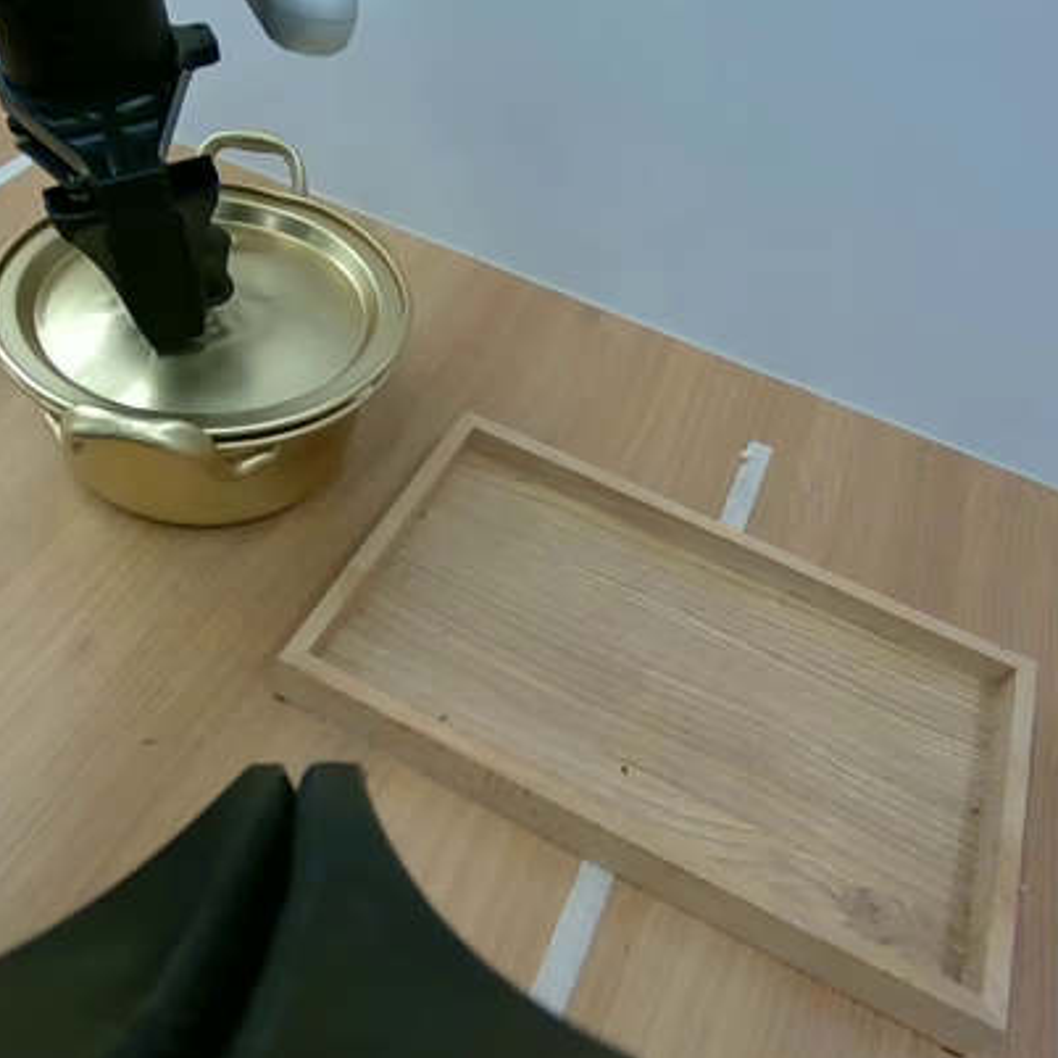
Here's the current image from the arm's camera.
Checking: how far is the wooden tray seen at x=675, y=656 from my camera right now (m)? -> roughly 0.407 m
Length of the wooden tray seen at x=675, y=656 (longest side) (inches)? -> roughly 10.3 in
